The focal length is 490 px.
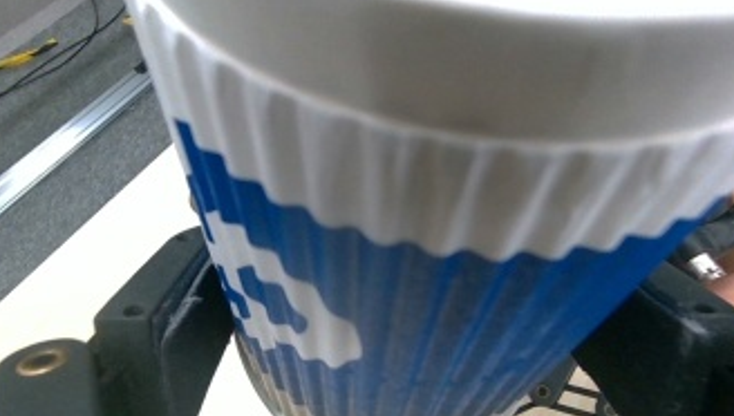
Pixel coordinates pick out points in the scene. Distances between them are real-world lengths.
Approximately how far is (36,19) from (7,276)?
94.2cm

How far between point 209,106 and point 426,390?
49mm

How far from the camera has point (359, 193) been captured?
0.045m

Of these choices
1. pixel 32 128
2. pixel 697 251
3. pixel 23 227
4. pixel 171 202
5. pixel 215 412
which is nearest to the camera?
pixel 697 251

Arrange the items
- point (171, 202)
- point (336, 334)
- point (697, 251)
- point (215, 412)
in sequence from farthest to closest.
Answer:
point (171, 202)
point (215, 412)
point (697, 251)
point (336, 334)

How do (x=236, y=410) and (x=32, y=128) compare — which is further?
(x=32, y=128)

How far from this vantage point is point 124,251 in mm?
471

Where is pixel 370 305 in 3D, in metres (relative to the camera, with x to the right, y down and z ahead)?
(0.000, 0.011, 0.056)

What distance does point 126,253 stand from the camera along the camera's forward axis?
0.469 meters

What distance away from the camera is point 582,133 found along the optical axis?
1.60 inches

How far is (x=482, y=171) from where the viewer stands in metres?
0.042

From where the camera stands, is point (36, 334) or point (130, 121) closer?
point (36, 334)

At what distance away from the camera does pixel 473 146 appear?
0.040 m

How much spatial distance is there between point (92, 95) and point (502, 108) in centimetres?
163.1

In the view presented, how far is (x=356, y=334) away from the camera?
0.061 metres

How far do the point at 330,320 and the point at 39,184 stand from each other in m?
1.458

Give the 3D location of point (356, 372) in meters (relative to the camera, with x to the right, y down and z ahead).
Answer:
(-0.001, 0.023, 0.067)

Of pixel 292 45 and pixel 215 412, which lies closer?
pixel 292 45

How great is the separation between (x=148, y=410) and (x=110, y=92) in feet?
5.145

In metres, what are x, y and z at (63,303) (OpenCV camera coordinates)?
(-0.284, 0.089, 0.438)

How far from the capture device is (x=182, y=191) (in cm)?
51.3

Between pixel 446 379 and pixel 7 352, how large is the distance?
1.595 feet

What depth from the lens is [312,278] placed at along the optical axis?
56mm
